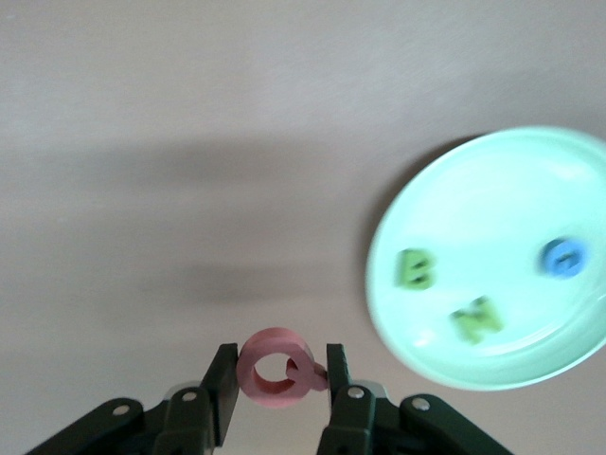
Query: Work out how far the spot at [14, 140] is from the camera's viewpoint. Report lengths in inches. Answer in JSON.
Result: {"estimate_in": 10.1}
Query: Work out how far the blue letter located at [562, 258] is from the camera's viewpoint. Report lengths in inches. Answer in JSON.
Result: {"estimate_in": 10.8}
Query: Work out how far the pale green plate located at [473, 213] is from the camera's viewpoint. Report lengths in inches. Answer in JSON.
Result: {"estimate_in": 10.6}
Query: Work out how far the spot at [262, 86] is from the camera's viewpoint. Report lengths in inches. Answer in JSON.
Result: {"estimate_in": 9.7}
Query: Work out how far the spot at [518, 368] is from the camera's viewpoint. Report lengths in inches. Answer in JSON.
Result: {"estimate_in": 11.4}
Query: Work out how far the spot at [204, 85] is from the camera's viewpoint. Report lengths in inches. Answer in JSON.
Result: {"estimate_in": 9.7}
